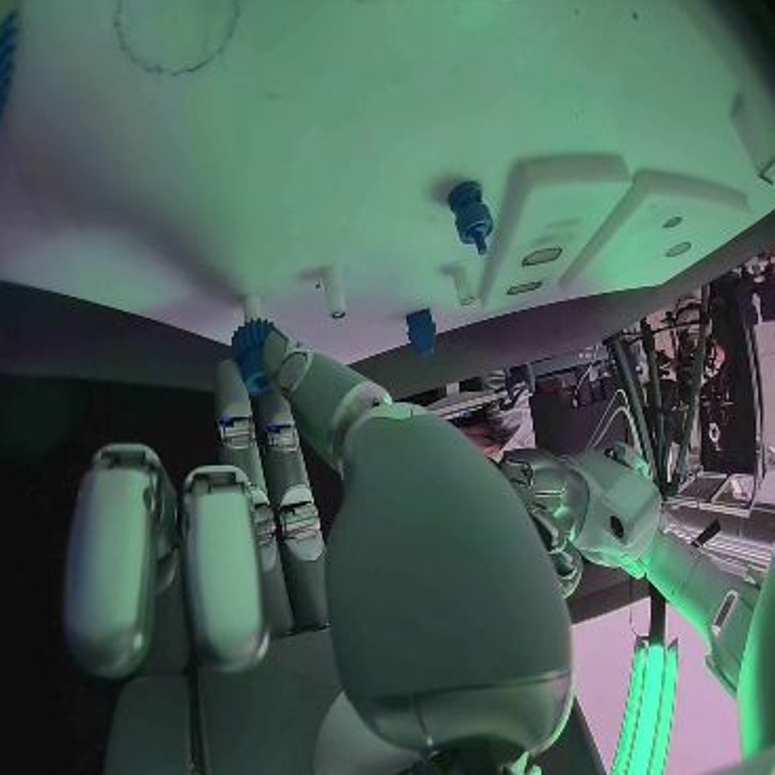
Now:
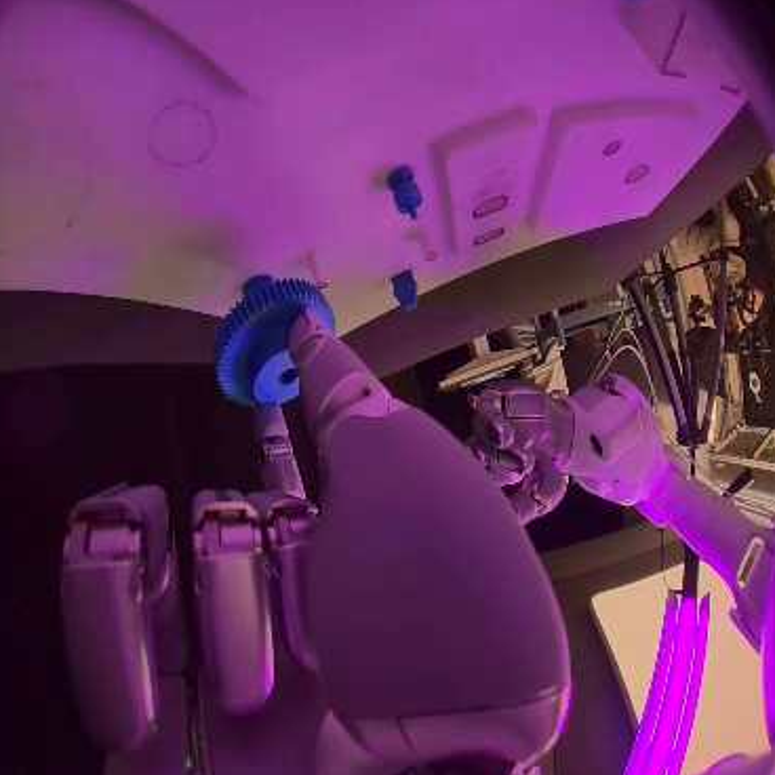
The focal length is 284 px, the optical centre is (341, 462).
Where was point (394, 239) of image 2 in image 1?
[429, 269]
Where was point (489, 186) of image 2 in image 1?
[553, 234]
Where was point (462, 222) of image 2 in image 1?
[508, 266]
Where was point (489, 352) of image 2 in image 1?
[458, 393]
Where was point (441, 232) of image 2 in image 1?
[482, 273]
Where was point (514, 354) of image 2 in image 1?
[483, 396]
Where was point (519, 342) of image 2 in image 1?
[487, 384]
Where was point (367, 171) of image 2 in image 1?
[433, 173]
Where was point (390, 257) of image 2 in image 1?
[416, 291]
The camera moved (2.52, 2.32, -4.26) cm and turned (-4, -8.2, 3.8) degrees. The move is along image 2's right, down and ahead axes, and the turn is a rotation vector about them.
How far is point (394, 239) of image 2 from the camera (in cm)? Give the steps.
Match in image 1: (429, 269)
Lens distortion: too large to triangulate
Depth ~ 16.7 cm
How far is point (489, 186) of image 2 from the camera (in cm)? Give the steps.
Match in image 1: (553, 234)
Lens distortion: too large to triangulate
Depth ~ 11.8 cm
